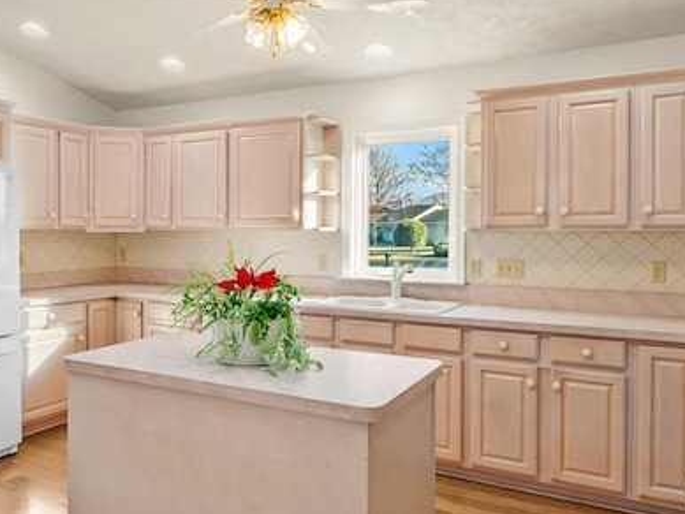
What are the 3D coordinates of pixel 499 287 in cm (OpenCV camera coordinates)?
(96, 19, 403)

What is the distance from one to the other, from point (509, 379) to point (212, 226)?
2345mm

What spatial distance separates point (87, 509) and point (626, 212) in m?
2.89

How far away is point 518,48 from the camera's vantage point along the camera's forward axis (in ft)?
12.4

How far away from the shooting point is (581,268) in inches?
150

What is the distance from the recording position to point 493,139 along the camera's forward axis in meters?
3.65

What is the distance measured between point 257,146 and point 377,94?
92 cm

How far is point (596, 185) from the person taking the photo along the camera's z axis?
3431 millimetres

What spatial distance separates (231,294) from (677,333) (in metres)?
2.23

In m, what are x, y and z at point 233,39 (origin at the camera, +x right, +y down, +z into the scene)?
(-0.73, -1.45, 3.97)

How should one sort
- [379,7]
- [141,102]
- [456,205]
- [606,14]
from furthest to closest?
[141,102] > [456,205] > [606,14] > [379,7]

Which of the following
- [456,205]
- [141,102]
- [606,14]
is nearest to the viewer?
[606,14]

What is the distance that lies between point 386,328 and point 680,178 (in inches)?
66.0

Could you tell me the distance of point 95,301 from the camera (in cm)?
442

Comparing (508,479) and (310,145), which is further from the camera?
(310,145)

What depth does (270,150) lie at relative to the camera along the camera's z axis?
169 inches

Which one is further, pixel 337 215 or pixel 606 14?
pixel 337 215

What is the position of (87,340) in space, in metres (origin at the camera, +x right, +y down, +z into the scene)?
(-1.87, 0.61, 4.34)

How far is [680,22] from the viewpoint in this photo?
339 cm

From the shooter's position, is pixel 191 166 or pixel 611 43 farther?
pixel 191 166

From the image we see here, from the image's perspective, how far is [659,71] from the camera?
3.26 metres

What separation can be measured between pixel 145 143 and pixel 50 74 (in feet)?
3.04

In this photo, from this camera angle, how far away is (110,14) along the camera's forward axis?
12.1 ft
